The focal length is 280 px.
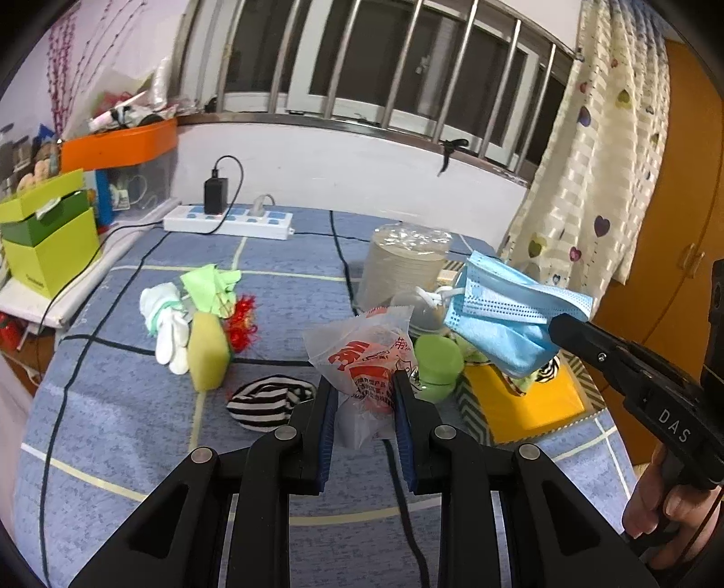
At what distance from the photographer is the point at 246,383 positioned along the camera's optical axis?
0.245m

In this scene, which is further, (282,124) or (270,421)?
(282,124)

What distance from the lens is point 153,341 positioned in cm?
24.6

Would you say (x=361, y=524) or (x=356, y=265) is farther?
(x=356, y=265)

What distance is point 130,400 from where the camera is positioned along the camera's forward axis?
0.608 ft

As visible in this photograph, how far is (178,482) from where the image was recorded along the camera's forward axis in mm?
51

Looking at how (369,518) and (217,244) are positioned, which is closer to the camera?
(369,518)

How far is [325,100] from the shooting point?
0.570 metres

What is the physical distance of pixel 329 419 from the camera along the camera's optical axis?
92mm

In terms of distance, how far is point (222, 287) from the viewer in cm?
31.2

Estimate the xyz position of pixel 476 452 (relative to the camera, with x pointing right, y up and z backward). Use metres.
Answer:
(0.033, -0.041, -0.067)

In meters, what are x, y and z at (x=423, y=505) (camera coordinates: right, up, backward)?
(0.051, -0.162, -0.183)

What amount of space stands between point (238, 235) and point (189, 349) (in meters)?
0.305

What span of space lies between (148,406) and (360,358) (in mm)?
227

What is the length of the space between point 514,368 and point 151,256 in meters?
0.495

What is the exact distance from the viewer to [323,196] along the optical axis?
67.1cm

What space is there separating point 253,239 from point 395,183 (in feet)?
1.322

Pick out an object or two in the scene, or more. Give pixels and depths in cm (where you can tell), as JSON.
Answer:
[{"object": "blue checked tablecloth", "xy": [118, 407]}, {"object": "rolled black-and-white striped sock", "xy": [267, 403], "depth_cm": 20.9}, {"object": "yellow sponge", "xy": [207, 353], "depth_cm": 20.2}]
